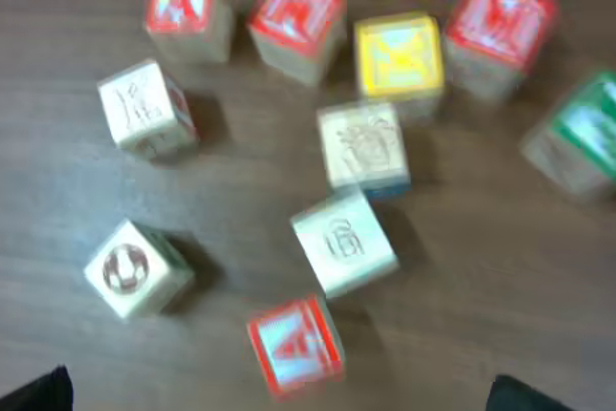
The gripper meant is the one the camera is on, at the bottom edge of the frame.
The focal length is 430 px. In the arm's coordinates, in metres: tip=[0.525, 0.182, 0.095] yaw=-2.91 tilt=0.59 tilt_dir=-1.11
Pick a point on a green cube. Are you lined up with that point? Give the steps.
Green cube: pixel (608, 126)
Going straight down, the gripper lands at: (308, 354)
Gap right in the image: about 0.111 m
Gap up in the image: about 0.084 m
Image right, in the arm's axes = (cos(yaw), sin(yaw)) = (cos(-2.91), sin(-2.91)) = (-0.973, -0.230)
Image up, in the arm's axes = (-sin(yaw), cos(yaw)) = (0.230, -0.973)
Move = gap right * image right + gap up * image up = 0.111 * (-0.973, -0.230) + 0.084 * (0.230, -0.973) = (-0.089, -0.107) m
Target = tip + move = (0.525, 0.182) + (-0.089, -0.107) = (0.436, 0.075) m
Length of the move = sqrt((-0.089)^2 + (-0.107)^2) = 0.139 m
Lined up (within 0.02 m)? 0.139 >= 0.02, so no
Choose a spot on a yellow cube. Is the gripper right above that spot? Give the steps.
Yellow cube: pixel (399, 55)
Going straight down, the gripper lands at: (308, 354)
Gap right in the image: about 0.037 m
Gap up in the image: about 0.119 m
Image right, in the arm's axes = (cos(yaw), sin(yaw)) = (cos(-2.91), sin(-2.91)) = (-0.973, -0.230)
Image up, in the arm's axes = (-sin(yaw), cos(yaw)) = (0.230, -0.973)
Move = gap right * image right + gap up * image up = 0.037 * (-0.973, -0.230) + 0.119 * (0.230, -0.973) = (-0.009, -0.124) m
Target = tip + move = (0.525, 0.182) + (-0.009, -0.124) = (0.516, 0.058) m
Length of the move = sqrt((-0.009)^2 + (-0.124)^2) = 0.124 m
Lined up (within 0.02 m)? 0.124 >= 0.02, so no
